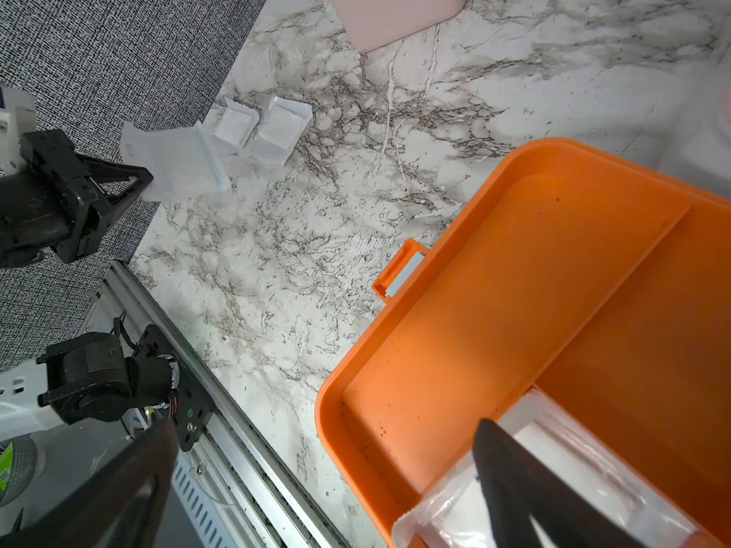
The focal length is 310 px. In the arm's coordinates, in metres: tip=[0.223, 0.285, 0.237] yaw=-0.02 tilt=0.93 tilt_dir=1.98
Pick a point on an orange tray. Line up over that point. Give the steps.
Orange tray: pixel (594, 286)
Where the gripper would land: (419, 414)
Error right in the picture ≈ 0.102 m
Error up in the picture ≈ 0.065 m
Picture right, in the arm's axes = (cos(yaw), sin(yaw)) = (cos(-0.02), sin(-0.02)) = (1.000, -0.020)
Picture up, in the arm's axes = (-sin(yaw), cos(yaw)) = (0.020, 1.000)
Move = error right · picture right + error up · picture up = 0.102 · (1.000, -0.020) + 0.065 · (0.020, 1.000) = (0.103, 0.063) m
Target = tip + move = (0.223, 0.285) + (0.103, 0.063) = (0.326, 0.348) m
Distance to move = √(0.103² + 0.063²) = 0.121 m
Lined up before the move (within 0.02 m)? 0.121 ≥ 0.02, so no
